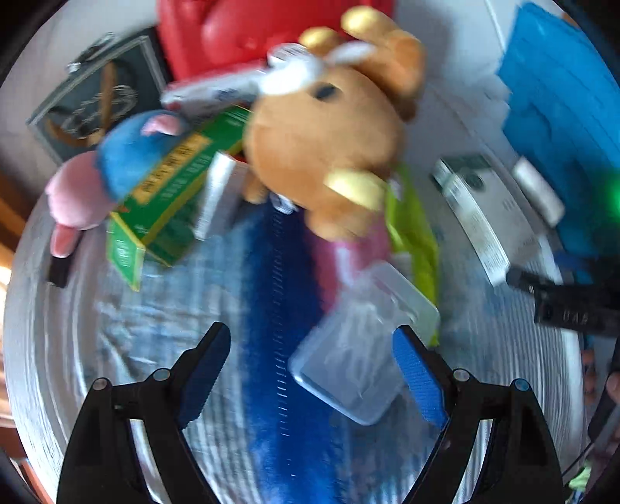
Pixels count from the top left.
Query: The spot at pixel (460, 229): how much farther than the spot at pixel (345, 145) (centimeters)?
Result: Depth difference is 8.6 centimetres.
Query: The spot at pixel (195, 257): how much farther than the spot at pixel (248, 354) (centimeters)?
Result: Depth difference is 3.4 centimetres.
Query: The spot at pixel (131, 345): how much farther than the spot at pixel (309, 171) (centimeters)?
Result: Depth difference is 3.3 centimetres.
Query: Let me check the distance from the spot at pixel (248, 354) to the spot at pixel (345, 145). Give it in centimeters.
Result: About 15.7 centimetres apart.
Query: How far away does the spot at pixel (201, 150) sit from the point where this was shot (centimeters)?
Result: Depth: 18.3 centimetres.
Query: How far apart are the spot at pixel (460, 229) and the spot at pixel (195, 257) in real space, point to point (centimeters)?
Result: They're about 26.1 centimetres apart.
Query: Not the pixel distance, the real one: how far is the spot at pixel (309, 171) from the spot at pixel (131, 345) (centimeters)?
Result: Close to 21.2 centimetres.
